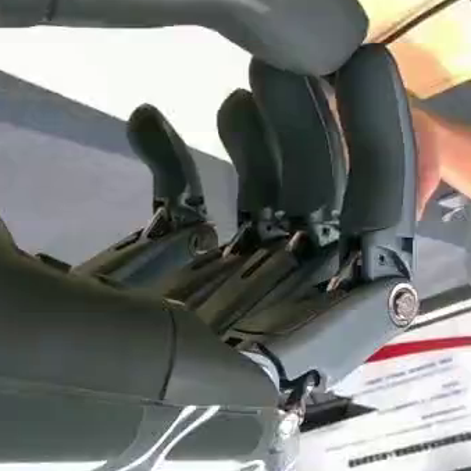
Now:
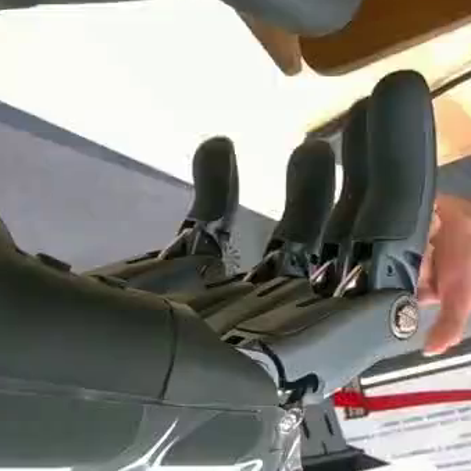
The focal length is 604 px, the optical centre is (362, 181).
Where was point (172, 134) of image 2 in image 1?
[148, 89]
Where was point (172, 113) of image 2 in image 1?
[147, 67]
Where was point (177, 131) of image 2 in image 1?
[152, 86]
